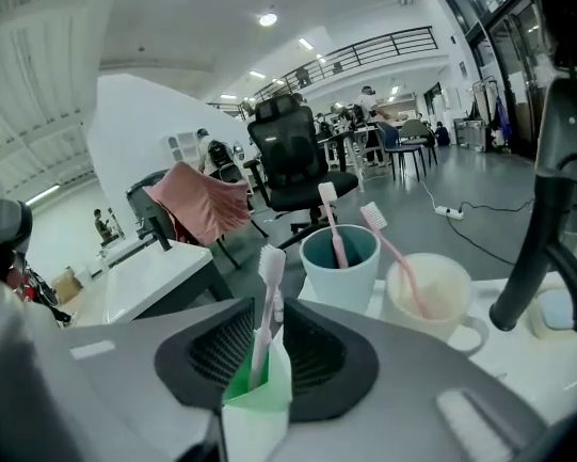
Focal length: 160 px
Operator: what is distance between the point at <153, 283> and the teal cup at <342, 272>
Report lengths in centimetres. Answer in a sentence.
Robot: Taking depth into account, the point at <153, 283> and the teal cup at <342, 272> are 55.6 cm apart.
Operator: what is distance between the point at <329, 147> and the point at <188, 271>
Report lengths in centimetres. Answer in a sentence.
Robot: Taking depth into account, the point at <329, 147> and the point at <188, 271> are 225.7 cm apart.
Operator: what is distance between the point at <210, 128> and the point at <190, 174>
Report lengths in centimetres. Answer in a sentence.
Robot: Taking depth into account, the point at <210, 128> and the point at <190, 174> are 337.9 cm apart.
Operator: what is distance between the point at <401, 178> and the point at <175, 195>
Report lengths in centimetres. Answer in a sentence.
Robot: Taking depth into account, the point at <401, 178> and the point at <175, 195> are 260.7 cm apart.
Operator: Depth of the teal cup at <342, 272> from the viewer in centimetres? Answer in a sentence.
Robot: The teal cup at <342, 272> has a depth from the camera of 14.0 cm.
